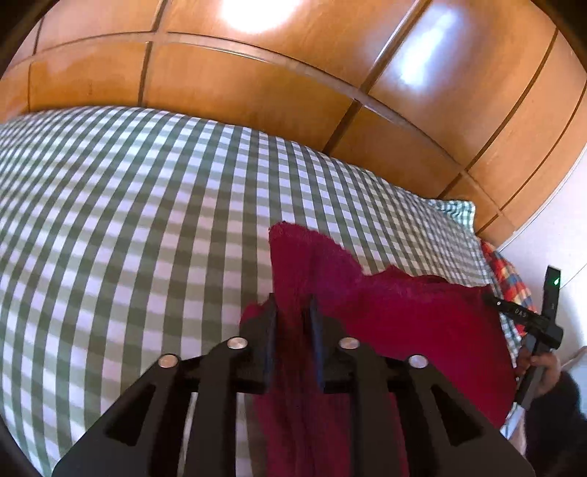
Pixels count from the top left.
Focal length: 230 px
Query: Would you say the checked bed located at (146, 219) lies more than 10 centimeters from where the camera is? Yes or no?
Result: Yes.
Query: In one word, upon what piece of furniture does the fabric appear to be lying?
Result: Bed
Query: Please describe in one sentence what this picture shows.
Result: A dark gripper is positioned over a crumpled maroon cloth on a surface with a checked cover, with a padded brown panel behind it and another gripper visible at the right.
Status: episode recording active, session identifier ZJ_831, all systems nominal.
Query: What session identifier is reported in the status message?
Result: The reported session identifier is ZJ_831.
Query: Under 40 centimeters from the camera, the point at (221, 251)? Yes or no?
Result: Yes.
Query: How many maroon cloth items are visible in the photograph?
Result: One maroon item
